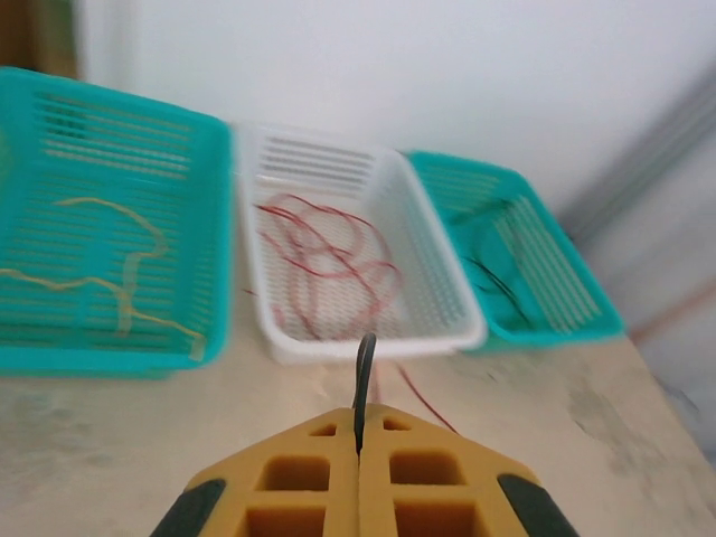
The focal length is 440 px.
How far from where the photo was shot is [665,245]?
823 millimetres

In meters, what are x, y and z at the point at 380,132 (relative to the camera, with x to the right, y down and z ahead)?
(0.047, -0.230, 0.754)

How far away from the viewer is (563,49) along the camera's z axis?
0.682m

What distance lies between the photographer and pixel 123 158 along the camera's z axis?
1.819 ft

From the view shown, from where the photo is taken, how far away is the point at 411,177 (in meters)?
0.647

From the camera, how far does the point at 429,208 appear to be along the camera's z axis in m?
0.609

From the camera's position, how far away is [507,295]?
71.4 centimetres

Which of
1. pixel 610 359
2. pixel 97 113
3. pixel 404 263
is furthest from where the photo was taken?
pixel 610 359

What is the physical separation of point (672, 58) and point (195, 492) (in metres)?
0.957

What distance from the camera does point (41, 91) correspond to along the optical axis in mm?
482

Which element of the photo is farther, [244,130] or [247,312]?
[244,130]

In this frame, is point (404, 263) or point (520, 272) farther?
point (520, 272)

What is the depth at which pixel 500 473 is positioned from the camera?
0.063 metres

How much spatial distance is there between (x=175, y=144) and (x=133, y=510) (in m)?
0.414

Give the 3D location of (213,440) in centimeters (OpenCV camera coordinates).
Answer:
(-13.4, 16.6, 41.4)

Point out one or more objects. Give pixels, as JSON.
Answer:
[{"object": "string-thin black strand", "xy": [364, 364]}]

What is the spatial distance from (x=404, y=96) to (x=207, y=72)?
0.303 m

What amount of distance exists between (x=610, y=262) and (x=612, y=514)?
543 millimetres
